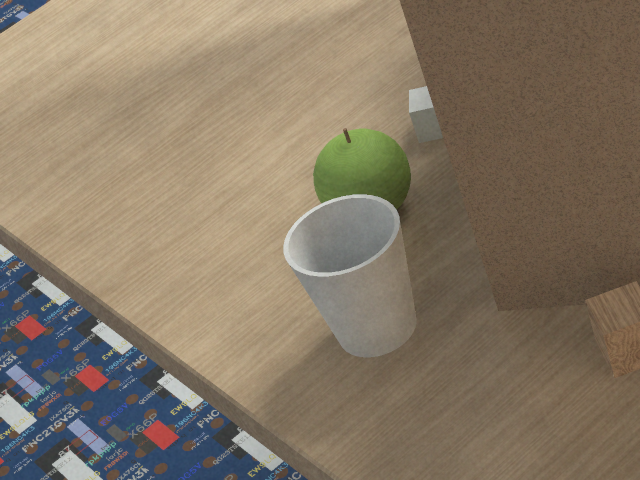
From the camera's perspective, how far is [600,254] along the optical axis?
34.52 inches

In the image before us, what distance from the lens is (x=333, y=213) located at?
92.5 centimetres

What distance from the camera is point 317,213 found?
3.024 feet

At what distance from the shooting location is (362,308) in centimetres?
89.2

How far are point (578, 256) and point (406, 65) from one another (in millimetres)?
306

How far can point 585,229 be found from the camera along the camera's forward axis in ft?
2.843

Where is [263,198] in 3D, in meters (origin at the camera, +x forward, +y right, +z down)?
(1.074, -0.038, -0.028)

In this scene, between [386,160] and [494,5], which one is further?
[386,160]

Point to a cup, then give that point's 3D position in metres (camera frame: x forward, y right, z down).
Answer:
(361,292), at (0.883, 0.023, 0.029)

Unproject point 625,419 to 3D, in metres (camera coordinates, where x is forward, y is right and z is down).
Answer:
(0.832, 0.160, 0.094)

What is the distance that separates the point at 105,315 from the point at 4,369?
1.415 metres

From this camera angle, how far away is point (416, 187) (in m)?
1.033

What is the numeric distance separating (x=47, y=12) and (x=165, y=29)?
14.1cm

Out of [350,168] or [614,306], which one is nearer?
[614,306]

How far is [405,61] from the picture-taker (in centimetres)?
114.8

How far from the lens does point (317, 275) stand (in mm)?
876

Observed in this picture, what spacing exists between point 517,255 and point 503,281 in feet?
0.074

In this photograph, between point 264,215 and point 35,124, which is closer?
point 264,215
